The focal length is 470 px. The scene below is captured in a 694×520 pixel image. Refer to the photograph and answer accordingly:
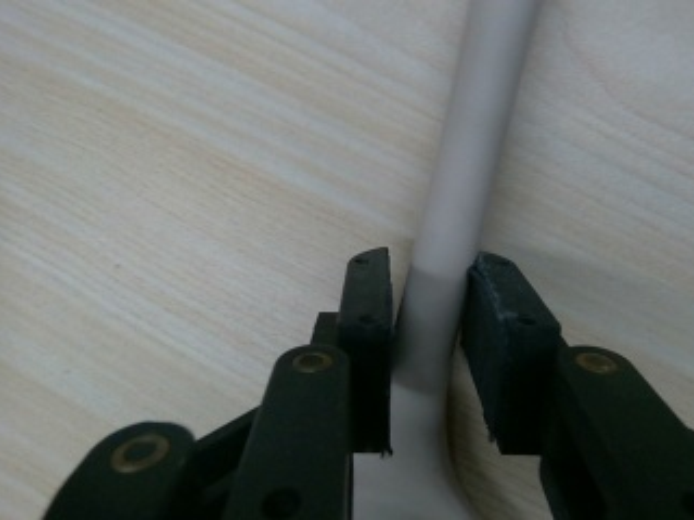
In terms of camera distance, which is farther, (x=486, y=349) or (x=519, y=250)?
(x=519, y=250)

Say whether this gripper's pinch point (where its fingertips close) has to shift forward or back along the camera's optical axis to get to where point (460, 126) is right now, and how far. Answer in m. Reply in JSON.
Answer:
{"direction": "back", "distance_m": 0.026}

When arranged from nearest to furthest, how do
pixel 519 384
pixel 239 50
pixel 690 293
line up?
pixel 519 384 → pixel 690 293 → pixel 239 50

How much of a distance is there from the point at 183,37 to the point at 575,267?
116 mm

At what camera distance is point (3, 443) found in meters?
0.144

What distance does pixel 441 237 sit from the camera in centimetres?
8.8

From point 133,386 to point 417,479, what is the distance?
0.084 m

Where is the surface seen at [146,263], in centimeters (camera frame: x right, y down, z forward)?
(-5.4, 0.1, 13.2)

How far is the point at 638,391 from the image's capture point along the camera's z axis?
59 millimetres

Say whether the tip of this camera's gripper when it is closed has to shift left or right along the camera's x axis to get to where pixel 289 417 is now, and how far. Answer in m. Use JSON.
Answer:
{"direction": "left", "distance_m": 0.026}

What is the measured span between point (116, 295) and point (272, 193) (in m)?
0.053

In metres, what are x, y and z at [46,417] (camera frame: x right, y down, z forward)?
(-0.085, 0.045, 0.140)

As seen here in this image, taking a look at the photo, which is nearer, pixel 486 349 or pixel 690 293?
pixel 486 349

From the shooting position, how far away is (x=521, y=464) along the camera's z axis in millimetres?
110

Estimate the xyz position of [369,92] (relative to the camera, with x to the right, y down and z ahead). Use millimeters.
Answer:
(6, -41, 116)

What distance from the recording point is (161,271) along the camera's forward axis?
13.1 cm

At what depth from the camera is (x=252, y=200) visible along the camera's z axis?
0.124 m

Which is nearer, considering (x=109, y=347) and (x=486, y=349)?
(x=486, y=349)

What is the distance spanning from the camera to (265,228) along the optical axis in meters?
0.123

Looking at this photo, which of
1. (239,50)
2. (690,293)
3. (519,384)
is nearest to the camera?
(519,384)

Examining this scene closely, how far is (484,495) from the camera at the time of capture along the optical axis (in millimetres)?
112

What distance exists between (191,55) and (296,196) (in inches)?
1.85

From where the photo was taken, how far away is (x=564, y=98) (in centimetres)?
10.5

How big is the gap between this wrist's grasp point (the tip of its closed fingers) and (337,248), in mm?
24

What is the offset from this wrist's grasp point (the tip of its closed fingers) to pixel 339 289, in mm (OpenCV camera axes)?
(-20, 1, 8)

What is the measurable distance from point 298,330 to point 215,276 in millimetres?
26
